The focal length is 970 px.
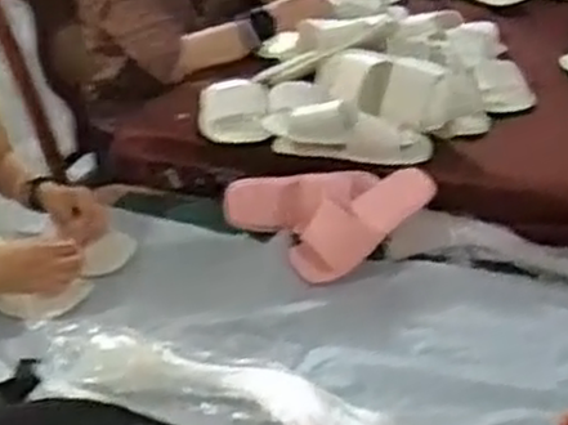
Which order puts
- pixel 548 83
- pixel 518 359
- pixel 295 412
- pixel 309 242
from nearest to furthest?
pixel 295 412 → pixel 518 359 → pixel 309 242 → pixel 548 83

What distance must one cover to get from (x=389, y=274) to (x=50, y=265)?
433 millimetres

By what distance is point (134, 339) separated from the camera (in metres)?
1.134

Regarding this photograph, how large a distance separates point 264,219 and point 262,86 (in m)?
0.222

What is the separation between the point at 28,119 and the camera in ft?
6.052

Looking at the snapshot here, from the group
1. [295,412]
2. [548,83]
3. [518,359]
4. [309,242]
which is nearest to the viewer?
[295,412]

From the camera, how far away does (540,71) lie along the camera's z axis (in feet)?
5.124

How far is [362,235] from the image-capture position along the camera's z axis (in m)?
1.268

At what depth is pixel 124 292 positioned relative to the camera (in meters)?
1.236

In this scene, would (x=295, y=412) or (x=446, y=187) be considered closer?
(x=295, y=412)

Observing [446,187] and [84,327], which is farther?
[446,187]

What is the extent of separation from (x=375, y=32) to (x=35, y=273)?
1.854 ft

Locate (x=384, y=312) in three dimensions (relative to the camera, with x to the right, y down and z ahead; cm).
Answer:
(12.9, 12.8, 124.1)

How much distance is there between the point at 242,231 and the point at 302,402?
0.383m

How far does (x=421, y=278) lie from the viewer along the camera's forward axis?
1280mm

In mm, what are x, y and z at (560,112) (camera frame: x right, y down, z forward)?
(410, -148, 1421)

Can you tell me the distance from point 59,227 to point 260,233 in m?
0.268

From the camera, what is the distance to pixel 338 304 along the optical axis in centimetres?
126.5

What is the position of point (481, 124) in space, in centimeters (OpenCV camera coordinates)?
(28.0, -12.6, 137.1)

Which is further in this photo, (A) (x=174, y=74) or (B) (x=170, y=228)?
(A) (x=174, y=74)

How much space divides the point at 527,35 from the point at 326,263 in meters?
0.637

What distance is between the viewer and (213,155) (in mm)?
1412

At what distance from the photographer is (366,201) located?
1.306 metres
